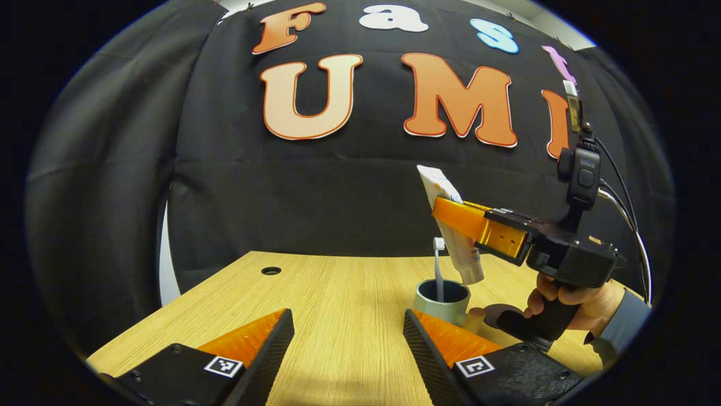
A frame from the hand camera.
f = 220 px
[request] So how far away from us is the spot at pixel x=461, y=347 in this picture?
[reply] 83 millimeters
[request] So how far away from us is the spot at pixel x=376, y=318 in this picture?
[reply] 327 millimeters
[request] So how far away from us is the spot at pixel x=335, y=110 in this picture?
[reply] 573 millimeters
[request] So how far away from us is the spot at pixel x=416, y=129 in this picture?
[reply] 572 millimeters
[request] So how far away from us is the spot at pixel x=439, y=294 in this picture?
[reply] 297 millimeters
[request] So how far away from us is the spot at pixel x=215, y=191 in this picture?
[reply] 588 millimeters
